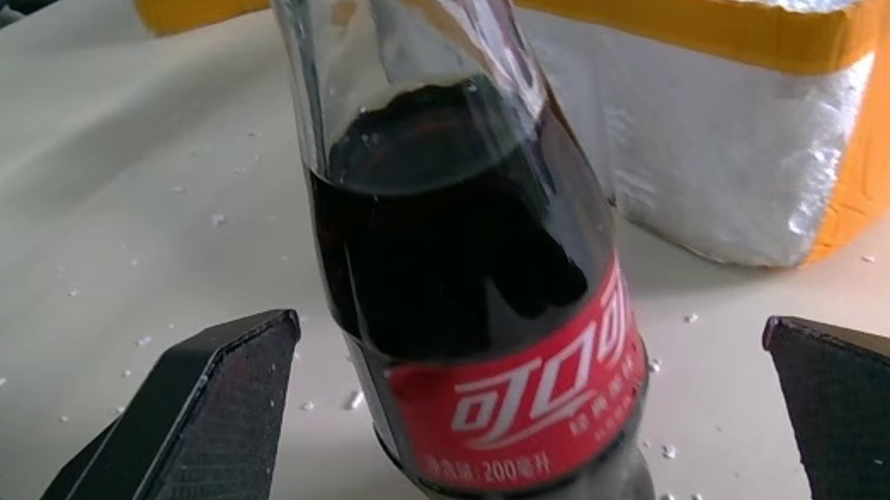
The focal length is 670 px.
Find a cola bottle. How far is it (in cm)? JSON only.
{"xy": [463, 227], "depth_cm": 10.0}
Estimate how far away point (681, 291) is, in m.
0.229
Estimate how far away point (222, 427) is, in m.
0.074
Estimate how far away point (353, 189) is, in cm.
10.2
